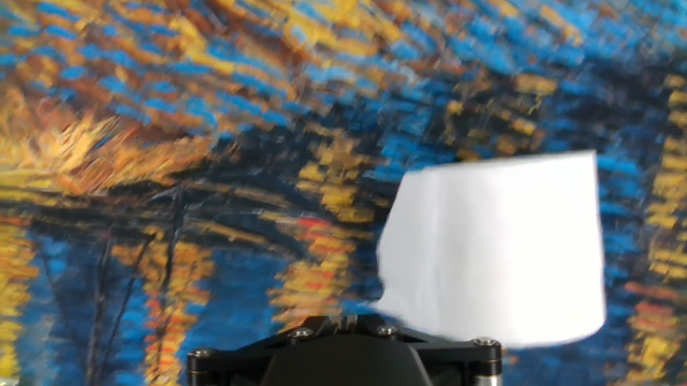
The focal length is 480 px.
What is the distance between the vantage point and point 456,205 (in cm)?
30.1

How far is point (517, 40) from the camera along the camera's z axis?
38.2 centimetres

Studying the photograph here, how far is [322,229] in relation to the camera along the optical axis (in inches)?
15.46

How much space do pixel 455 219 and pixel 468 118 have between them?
0.117m

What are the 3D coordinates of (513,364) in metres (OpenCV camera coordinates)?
(0.136, 0.135, 0.400)

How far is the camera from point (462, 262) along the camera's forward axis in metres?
0.304

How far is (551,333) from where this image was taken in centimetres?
29.0

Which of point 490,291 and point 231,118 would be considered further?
point 231,118

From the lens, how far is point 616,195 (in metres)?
0.389

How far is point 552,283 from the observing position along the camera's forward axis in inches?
11.46

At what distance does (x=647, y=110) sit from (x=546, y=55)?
92 mm

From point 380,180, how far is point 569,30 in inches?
7.41

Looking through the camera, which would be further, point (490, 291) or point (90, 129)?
point (90, 129)

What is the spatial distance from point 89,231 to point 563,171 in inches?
13.94

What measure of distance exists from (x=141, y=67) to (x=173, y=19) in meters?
0.045

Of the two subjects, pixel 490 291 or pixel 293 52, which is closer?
pixel 490 291

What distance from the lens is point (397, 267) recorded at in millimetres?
341

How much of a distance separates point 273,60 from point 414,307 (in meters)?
0.218

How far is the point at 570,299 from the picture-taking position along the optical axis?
292mm

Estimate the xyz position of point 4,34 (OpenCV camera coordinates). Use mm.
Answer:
(-273, -132, 384)

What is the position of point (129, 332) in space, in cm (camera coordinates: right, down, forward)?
(-17.8, 10.9, 39.7)
